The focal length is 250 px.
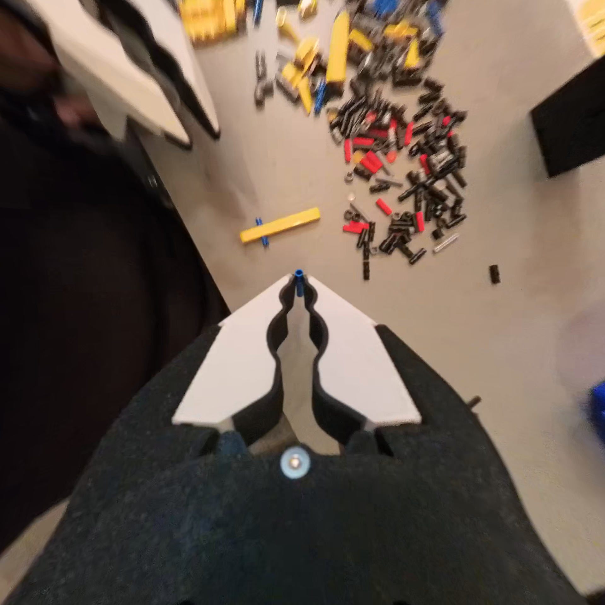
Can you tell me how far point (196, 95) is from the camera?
0.138 metres

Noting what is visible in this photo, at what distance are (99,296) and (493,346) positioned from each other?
13.76 inches

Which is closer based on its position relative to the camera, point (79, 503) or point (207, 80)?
point (79, 503)

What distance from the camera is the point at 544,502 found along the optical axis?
23.3 cm

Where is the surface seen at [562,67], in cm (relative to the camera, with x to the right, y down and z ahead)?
(20.2, -18.3, 19.8)

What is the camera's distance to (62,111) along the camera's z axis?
0.182 metres

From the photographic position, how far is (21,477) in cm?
18.1

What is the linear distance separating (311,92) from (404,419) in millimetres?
247

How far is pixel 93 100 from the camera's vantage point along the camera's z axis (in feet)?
0.496

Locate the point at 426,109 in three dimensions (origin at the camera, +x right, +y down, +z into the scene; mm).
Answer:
(99, -154, 202)

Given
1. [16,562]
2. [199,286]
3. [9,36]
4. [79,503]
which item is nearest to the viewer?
[79,503]

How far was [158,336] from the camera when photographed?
0.273 m

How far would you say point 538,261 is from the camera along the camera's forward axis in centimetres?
21.4

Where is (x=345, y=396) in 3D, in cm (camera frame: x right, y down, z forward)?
(1.2, 2.6, 7.0)

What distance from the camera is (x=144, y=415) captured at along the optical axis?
0.065 metres

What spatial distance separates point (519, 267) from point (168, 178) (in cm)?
31.3

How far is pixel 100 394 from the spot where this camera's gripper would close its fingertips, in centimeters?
21.7

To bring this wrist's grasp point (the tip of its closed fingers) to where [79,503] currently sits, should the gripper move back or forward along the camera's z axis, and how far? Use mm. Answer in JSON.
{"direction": "back", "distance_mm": 102}

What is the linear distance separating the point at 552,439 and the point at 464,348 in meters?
0.115

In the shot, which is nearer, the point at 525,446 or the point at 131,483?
the point at 131,483

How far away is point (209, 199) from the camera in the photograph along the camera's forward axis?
0.224 m

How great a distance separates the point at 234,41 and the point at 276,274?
7.59 inches

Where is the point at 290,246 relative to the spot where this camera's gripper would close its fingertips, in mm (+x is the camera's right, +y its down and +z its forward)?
(-10, -35, 72)

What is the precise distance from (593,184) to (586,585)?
1.189ft

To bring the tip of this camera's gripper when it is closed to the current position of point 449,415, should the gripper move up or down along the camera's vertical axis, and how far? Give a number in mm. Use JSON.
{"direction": "down", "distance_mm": 44}

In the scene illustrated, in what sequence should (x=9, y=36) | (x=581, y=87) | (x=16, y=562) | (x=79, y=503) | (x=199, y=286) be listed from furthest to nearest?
(x=16, y=562), (x=199, y=286), (x=581, y=87), (x=9, y=36), (x=79, y=503)

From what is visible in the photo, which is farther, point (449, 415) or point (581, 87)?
point (581, 87)
